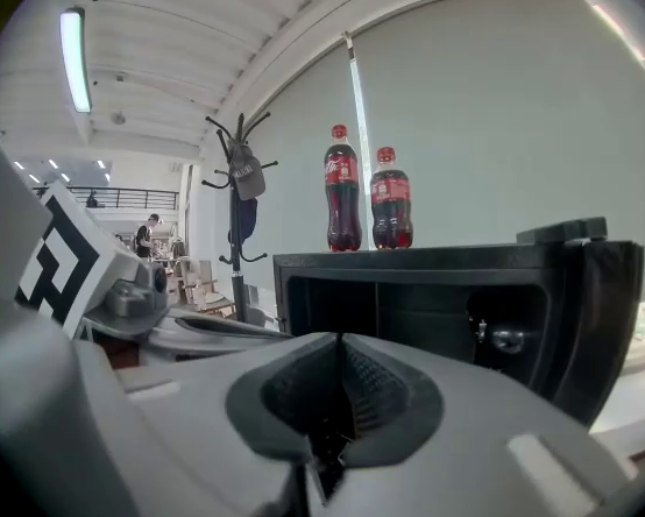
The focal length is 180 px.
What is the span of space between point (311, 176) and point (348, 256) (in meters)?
0.96

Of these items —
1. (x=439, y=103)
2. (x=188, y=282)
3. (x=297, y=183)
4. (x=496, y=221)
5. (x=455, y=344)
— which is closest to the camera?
(x=455, y=344)

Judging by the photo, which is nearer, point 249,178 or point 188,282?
point 249,178

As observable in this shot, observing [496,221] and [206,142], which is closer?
[496,221]

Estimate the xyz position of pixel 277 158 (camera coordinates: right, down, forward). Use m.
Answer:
(-0.366, -0.776, 1.253)

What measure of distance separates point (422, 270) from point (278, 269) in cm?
21.6

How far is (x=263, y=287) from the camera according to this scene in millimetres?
1477

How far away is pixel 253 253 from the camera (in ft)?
5.08

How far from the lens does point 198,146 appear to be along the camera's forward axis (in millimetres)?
2395

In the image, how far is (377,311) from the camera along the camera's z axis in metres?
0.51

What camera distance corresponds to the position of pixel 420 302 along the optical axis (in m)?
0.42

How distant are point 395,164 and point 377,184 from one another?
0.05 meters

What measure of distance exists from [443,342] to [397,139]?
31.90 inches

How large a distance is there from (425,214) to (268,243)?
1132mm

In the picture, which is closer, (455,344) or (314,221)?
(455,344)

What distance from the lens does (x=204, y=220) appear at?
226.0 centimetres

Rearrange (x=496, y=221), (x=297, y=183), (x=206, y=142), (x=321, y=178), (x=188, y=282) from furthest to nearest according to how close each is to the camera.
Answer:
(x=188, y=282), (x=206, y=142), (x=297, y=183), (x=321, y=178), (x=496, y=221)

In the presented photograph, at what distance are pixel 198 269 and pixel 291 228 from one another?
235.1 cm

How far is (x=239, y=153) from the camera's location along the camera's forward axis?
23.39 inches

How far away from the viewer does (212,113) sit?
5.690 ft

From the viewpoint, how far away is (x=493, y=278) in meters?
0.11

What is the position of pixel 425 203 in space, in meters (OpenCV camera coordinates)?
(0.407, -0.218, 0.606)

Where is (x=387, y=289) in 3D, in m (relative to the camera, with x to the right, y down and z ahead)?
(0.185, 0.091, 0.484)
